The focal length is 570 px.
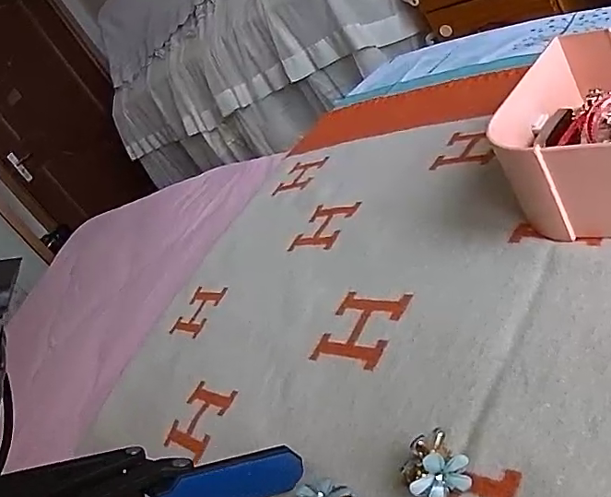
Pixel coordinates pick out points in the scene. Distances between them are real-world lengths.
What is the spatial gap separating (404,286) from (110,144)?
340.0cm

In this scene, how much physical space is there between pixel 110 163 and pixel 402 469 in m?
3.451

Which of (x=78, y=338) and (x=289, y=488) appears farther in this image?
(x=78, y=338)

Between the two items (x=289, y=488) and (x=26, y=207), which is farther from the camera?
(x=26, y=207)

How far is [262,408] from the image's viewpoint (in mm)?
270

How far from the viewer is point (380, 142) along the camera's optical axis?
433 millimetres

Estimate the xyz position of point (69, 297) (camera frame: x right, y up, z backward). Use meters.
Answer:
(-0.611, -0.086, -1.362)

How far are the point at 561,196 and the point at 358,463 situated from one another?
134 mm

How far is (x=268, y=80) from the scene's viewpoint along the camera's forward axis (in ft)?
5.276

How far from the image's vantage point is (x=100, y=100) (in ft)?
10.882

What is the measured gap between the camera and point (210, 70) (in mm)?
1743

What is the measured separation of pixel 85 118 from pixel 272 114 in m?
2.063

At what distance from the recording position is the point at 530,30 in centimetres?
47.5

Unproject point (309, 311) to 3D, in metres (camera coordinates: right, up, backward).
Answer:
(0.002, -0.034, -0.308)

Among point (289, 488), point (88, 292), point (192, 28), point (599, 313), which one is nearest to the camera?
point (599, 313)

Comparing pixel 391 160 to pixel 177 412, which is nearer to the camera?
pixel 177 412

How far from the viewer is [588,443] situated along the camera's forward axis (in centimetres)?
14.9

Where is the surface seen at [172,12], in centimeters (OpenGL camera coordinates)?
(-51.1, 84.3, -185.2)

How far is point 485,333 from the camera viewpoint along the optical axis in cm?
21.3

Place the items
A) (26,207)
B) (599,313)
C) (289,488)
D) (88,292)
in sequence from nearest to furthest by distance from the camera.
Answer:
(599,313)
(289,488)
(88,292)
(26,207)

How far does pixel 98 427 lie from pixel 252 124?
145.8 centimetres

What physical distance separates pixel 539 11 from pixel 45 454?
49.04 inches

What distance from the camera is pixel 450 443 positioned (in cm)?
18.4
